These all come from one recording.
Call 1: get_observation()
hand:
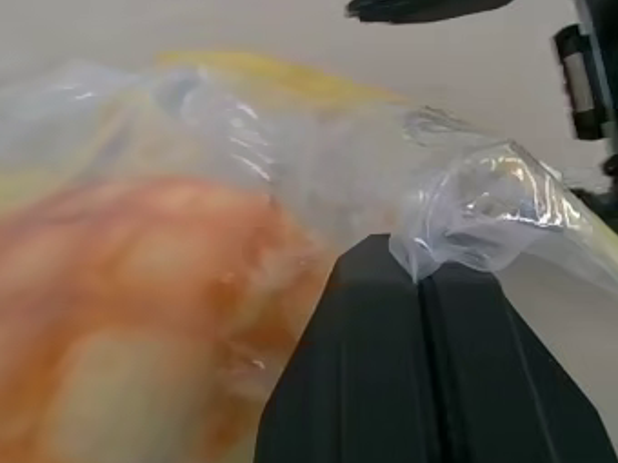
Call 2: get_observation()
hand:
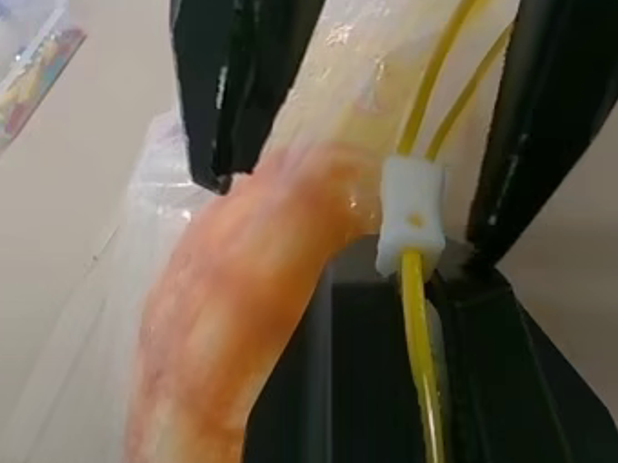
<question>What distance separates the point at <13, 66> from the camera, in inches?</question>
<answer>About 17 inches from the camera.</answer>
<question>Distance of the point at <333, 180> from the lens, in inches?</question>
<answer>Roughly 5 inches from the viewpoint.</answer>
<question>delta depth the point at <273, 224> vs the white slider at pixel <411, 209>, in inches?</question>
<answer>2 inches behind.</answer>
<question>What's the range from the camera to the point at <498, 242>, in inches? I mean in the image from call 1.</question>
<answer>I'd say 4 inches.</answer>
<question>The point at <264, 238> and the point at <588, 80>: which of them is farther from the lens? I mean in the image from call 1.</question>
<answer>The point at <588, 80> is the farther one.</answer>
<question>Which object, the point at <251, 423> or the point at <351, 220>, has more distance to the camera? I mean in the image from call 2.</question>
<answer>The point at <351, 220> is farther.</answer>
